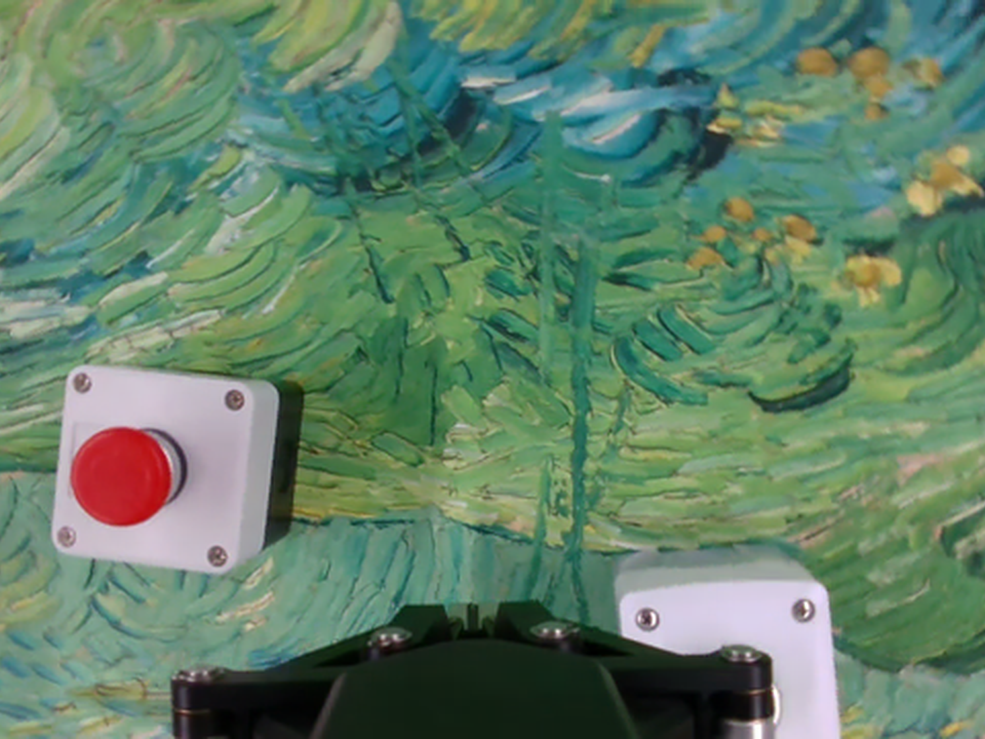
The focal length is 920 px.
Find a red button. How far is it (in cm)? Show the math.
Location: (126, 475)
Opposite edges: (126, 428), (126, 524)
Apparent size = 524 - 428 = 96 px
True size ≈ 3.4 cm
Distance = focal length × true size / apparent size = 920 × 3.4 / 96 = 32.6 cm
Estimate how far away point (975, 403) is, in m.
0.381
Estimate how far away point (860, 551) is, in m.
0.387
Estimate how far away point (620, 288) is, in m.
0.396
